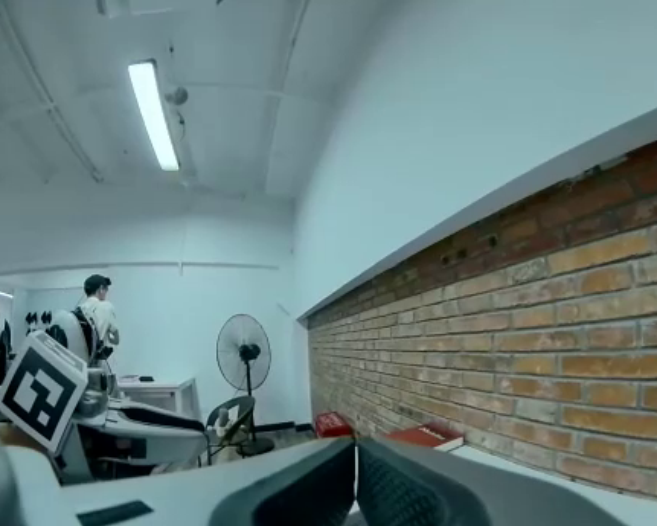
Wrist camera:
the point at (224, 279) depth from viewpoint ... 2.7 meters
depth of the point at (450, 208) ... 0.6 meters
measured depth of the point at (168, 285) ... 2.5 meters
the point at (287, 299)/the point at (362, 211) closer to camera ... The point at (362, 211)
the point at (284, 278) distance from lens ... 2.8 meters
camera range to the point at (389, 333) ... 1.0 meters
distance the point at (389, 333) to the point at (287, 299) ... 1.9 meters
